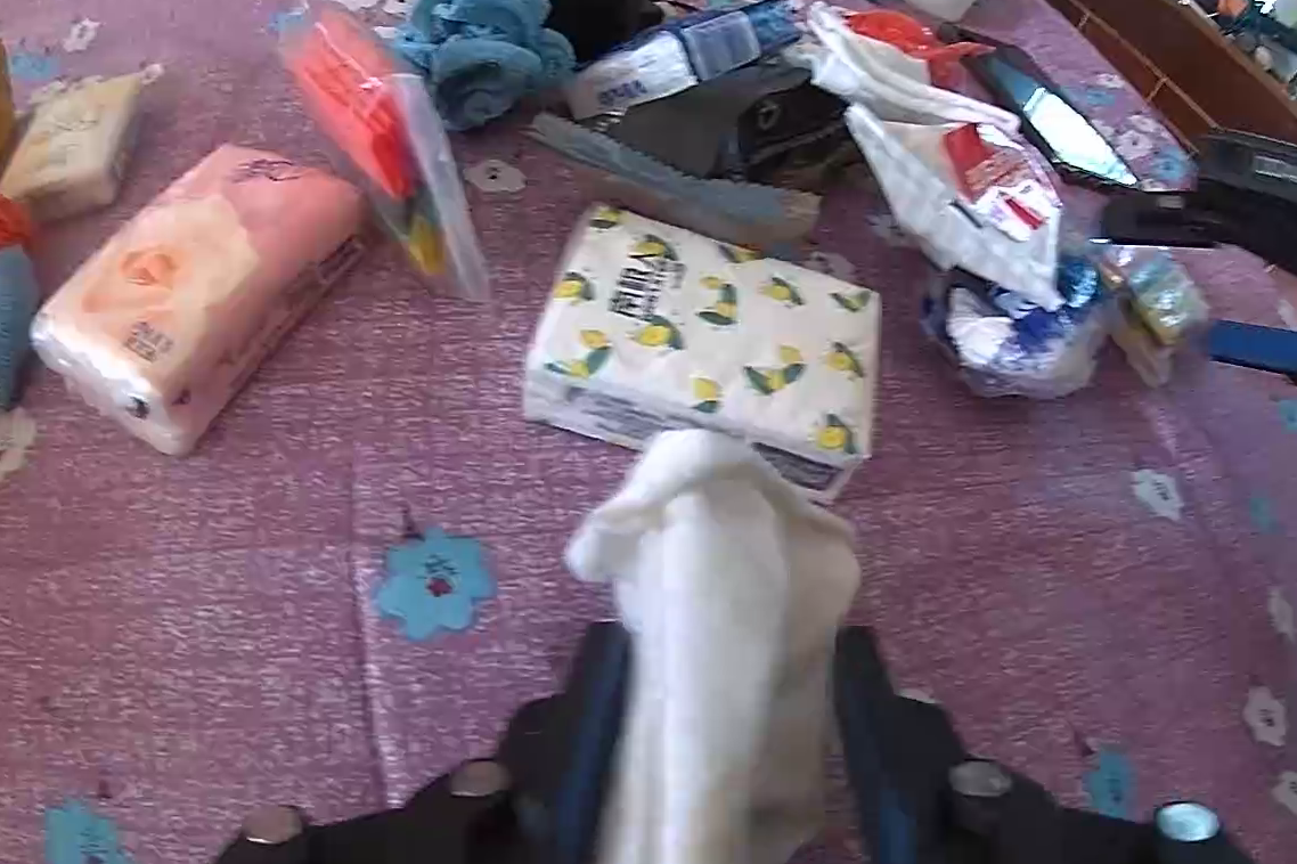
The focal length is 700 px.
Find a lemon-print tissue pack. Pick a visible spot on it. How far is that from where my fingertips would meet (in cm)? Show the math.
Where the fingertips would meet: at (729, 645), depth ≈ 13.1 cm
Lemon-print tissue pack: at (661, 325), depth ≈ 14.2 cm
Ahead = object depth − fingertip depth = 14.2 − 13.1 = 1.1 cm
Right of the fingertips ≈ -1.4 cm
Down from the fingertips ≈ -6.3 cm
Total distance = √(ahead² + right² + down²) = √(1.1² + (-1.4)² + (-6.3)²) = 6.5 cm
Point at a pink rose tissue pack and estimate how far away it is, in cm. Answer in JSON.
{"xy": [161, 325], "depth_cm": 10.7}
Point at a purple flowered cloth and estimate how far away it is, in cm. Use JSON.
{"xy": [1142, 613], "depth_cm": 17.2}
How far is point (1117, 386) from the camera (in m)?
0.226
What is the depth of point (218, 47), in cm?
19.4
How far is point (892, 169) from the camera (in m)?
0.169
